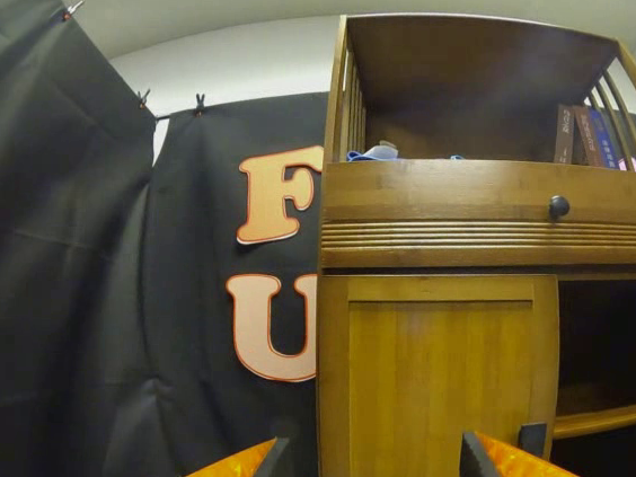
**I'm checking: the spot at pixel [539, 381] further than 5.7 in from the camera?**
yes

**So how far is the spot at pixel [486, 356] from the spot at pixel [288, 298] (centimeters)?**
58.2

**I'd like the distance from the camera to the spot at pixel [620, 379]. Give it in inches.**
18.2

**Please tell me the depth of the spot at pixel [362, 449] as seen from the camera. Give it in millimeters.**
338

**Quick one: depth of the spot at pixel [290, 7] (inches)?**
70.0

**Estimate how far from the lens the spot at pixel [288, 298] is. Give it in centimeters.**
86.0

